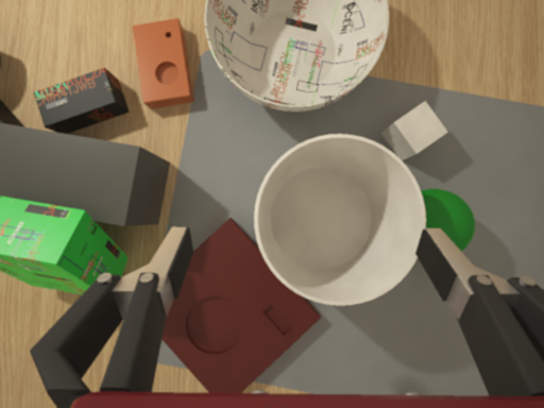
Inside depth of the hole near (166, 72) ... 0.5 cm
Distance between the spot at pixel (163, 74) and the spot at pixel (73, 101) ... 7.7 cm
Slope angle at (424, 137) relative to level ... 0 deg
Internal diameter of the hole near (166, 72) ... 2.1 cm
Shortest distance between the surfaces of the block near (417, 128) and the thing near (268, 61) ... 4.2 cm
